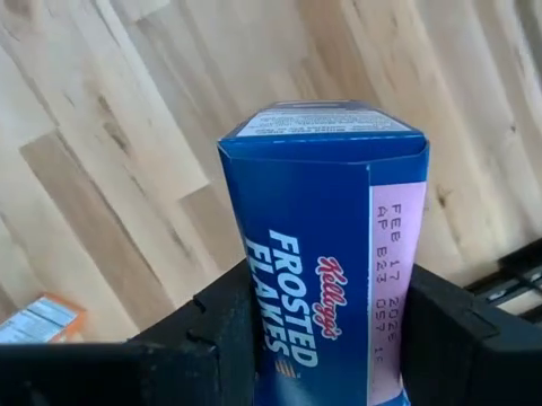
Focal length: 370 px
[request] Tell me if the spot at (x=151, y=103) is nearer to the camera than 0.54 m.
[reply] yes
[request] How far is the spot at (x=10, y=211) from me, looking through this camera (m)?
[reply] around 0.34 m
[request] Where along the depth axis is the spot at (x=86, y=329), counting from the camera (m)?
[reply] around 0.36 m
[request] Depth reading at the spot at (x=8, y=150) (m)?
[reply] around 0.33 m
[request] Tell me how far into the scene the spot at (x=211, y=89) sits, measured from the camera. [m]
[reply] around 0.31 m
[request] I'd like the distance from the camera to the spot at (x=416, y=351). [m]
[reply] around 0.08 m
